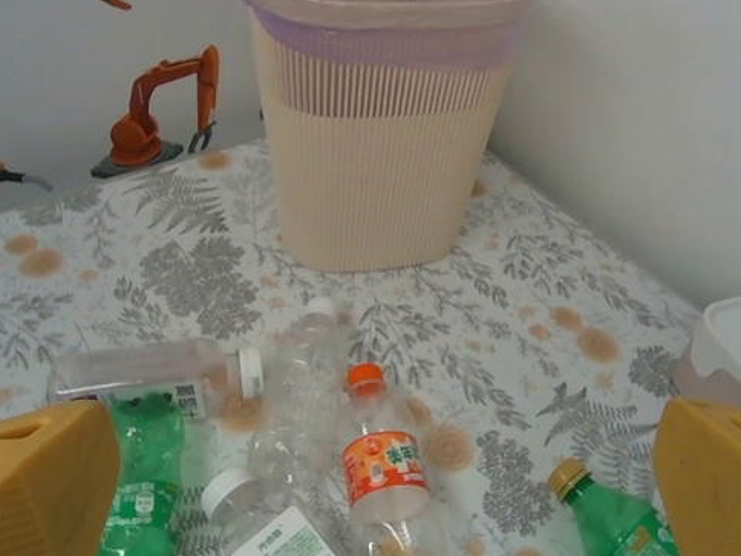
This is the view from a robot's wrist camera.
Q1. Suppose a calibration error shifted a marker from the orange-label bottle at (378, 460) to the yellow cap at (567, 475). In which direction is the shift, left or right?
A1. right

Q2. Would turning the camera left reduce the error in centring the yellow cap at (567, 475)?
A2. no

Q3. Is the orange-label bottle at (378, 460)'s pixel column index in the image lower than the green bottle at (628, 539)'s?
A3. yes

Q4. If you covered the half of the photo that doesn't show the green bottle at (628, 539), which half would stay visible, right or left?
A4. right

